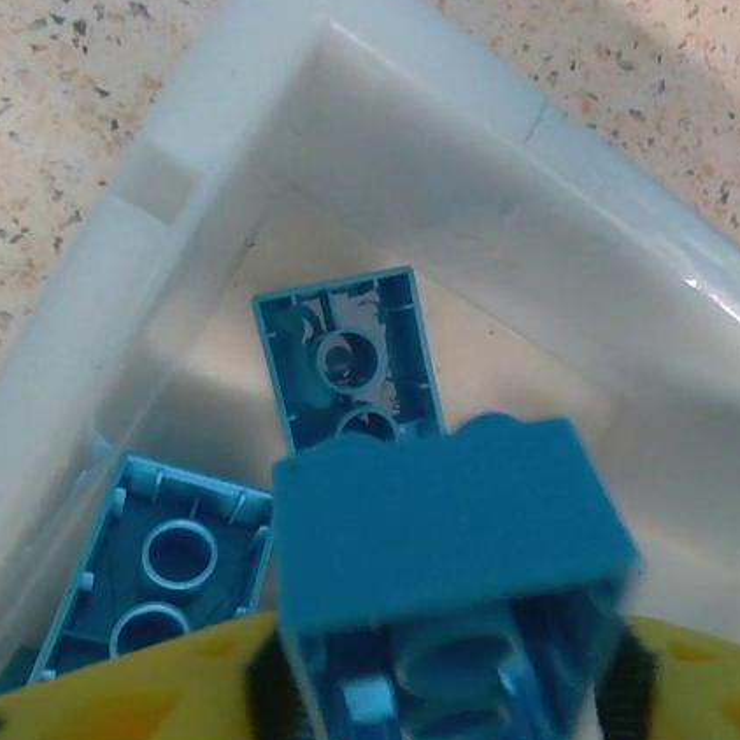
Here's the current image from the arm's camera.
Measure the gap from the fingertips to the white bin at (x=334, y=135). Give it in cm. Roughly is fine. Just the number.
=> 8
How far past the fingertips, in the pointing direction, is the blue lego at (x=342, y=339) (cm)? Roughly is fine. Just the number.
=> 5
From the wrist cam's point of view, where is the blue lego at (x=342, y=339) relative to the gripper's aim, horizontally and vertically (cm)? Roughly is fine.
=> left: 2, up: 2
How far forward along the gripper's axis does the blue brick at (x=174, y=558) sit relative to the gripper's fingertips (cm)? Roughly is fine. Just the number.
=> 3
On which side, left or right, of the fingers is the blue brick at (x=174, y=558)?
=> left
